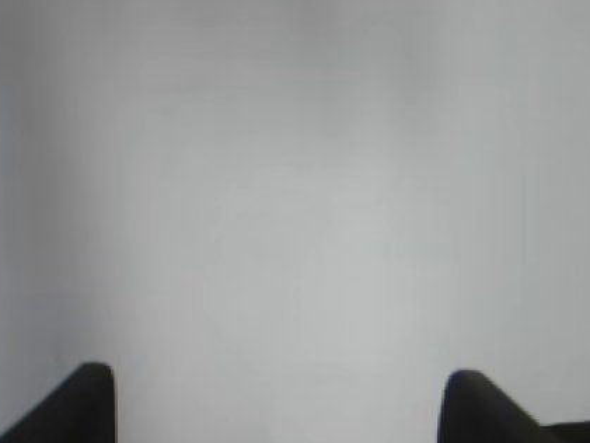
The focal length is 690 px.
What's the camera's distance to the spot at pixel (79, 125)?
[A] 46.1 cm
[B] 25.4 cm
[B]
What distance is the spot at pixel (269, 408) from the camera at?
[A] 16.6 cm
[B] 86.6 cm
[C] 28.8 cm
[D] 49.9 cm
[C]
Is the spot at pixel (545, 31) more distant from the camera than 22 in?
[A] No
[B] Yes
[A]
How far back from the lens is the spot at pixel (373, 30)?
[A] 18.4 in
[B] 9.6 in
[B]
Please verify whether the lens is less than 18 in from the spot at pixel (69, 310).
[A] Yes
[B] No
[A]
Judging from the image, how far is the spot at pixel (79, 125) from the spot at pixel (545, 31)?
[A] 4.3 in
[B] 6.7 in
[B]
